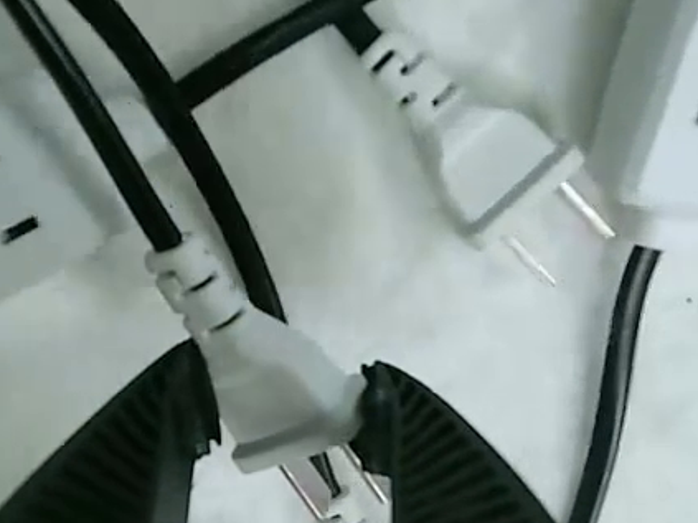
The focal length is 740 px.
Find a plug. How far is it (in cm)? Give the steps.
Location: (490, 162)
Endpoints: (448, 207), (510, 110)
Span in pixels = sqrt((510 - 448)^2 + (207 - 110)^2) = 115 px
Actual span ≈ 2.0 cm
Depth = focal length * actual span / span in pixels = 740 * 2.0 / 115 = 12.9 cm
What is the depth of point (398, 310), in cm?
15.0
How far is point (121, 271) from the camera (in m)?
0.145
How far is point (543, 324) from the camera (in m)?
0.152
